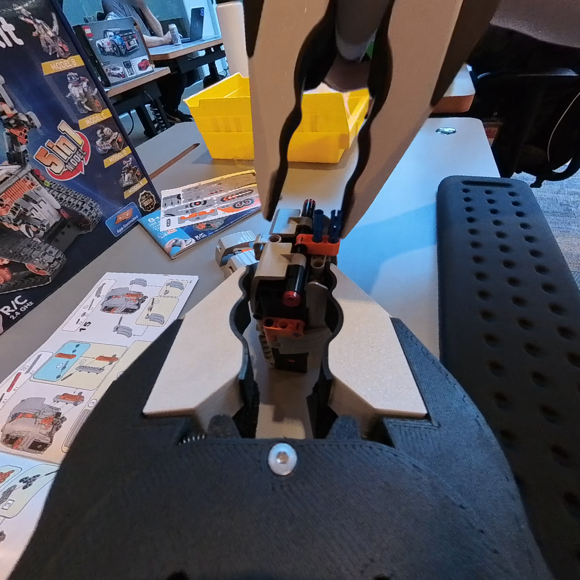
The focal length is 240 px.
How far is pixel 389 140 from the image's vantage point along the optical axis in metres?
0.104

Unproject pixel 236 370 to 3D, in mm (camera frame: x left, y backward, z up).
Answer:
(16, -73, -24)

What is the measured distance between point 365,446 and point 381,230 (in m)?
0.288

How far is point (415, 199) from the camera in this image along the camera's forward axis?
33.5cm

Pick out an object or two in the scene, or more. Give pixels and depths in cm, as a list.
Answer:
- grey table (401,194): 34.7 cm
- open instruction booklet (94,345): 23.2 cm
- yellow bin (219,125): 44.0 cm
- big kit box (47,157): 25.5 cm
- sticker sheet (207,204): 38.2 cm

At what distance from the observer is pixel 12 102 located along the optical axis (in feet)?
0.735

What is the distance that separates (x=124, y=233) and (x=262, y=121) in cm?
33.8

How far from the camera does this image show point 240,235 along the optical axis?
29.4 centimetres

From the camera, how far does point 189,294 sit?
0.264m

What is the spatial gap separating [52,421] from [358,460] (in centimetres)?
24.5

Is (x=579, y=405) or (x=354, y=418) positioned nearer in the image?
(x=354, y=418)

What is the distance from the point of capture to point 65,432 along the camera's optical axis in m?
0.179

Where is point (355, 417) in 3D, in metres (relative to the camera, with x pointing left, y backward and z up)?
(-0.018, -0.066, -0.035)

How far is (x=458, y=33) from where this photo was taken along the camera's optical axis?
9.2 centimetres

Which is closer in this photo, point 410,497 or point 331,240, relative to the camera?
point 410,497

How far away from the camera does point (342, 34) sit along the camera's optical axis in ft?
0.396

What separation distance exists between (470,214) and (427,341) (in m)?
0.167

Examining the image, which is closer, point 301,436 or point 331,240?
point 331,240
